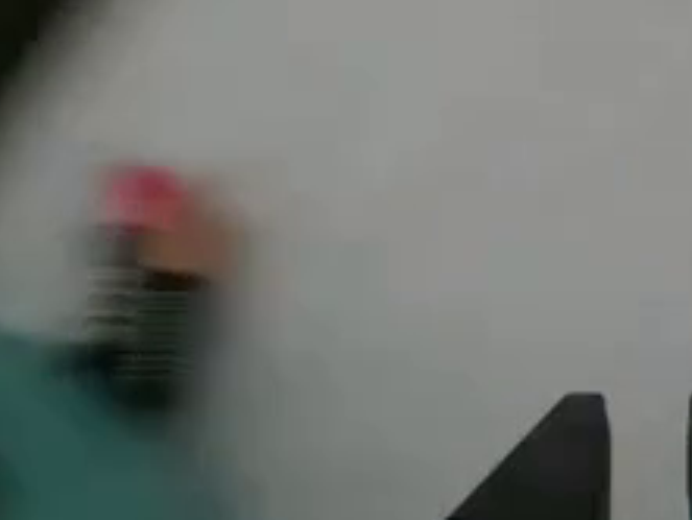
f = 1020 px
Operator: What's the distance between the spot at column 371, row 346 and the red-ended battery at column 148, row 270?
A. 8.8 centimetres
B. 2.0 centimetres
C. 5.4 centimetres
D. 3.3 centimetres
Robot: C
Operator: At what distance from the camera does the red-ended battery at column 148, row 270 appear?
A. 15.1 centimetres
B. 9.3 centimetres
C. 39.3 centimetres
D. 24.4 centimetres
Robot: D
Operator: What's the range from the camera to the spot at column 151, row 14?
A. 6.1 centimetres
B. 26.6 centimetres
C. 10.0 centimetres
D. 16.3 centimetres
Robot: B
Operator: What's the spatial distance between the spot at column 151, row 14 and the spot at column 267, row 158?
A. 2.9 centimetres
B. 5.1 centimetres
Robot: B
